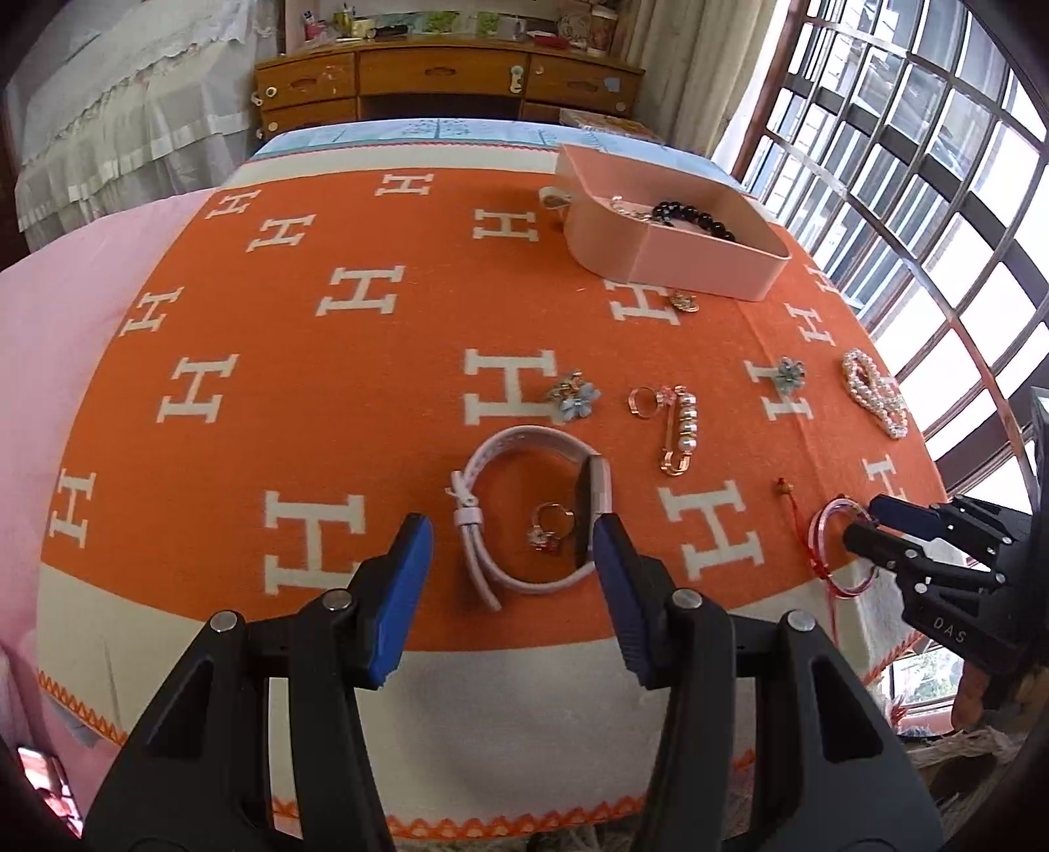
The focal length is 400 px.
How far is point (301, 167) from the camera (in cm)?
31.3
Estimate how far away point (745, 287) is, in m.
0.251
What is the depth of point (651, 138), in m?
0.817
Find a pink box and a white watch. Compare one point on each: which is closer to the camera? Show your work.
Pink box: at (617, 246), depth ~ 22.7 cm
White watch: at (518, 436), depth ~ 16.5 cm
Comparison: 16.5 < 22.7
Answer: white watch
